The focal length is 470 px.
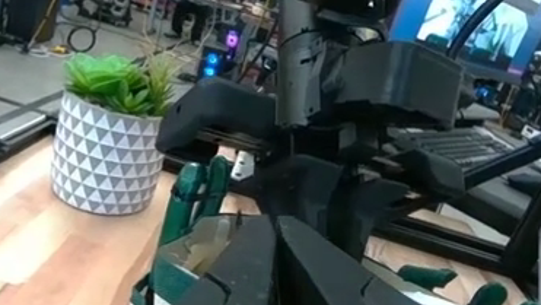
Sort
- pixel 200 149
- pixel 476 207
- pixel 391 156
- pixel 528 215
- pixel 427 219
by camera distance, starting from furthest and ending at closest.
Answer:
1. pixel 476 207
2. pixel 427 219
3. pixel 528 215
4. pixel 391 156
5. pixel 200 149

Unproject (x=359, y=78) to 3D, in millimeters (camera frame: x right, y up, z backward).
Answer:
(44, 37, -239)

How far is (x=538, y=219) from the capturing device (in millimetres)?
691

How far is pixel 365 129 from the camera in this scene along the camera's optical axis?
0.26 metres

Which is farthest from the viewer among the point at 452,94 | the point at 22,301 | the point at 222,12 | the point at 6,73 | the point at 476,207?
the point at 222,12

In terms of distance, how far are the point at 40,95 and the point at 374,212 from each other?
10.873ft

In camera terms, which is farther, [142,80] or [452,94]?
[142,80]

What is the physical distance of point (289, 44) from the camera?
0.942 feet

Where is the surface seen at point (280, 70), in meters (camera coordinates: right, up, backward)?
(0.006, 0.049, -0.285)

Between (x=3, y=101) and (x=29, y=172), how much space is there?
2.68 m

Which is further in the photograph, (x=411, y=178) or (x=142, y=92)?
(x=142, y=92)

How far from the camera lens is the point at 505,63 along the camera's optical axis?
1.30 meters

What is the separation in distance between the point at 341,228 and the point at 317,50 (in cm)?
10.1

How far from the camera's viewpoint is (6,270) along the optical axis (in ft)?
1.31

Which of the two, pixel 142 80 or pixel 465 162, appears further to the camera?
pixel 465 162

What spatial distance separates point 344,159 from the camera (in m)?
0.27

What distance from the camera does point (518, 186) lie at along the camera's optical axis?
951mm

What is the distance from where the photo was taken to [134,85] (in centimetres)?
51.9

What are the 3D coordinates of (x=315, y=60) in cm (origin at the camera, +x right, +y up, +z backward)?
(2.5, 5.2, -27.3)

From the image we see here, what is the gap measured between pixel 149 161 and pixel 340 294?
19.17 inches

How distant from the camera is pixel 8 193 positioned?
0.51 m

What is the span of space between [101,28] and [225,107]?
5.14 m

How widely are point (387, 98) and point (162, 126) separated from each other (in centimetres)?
11.6
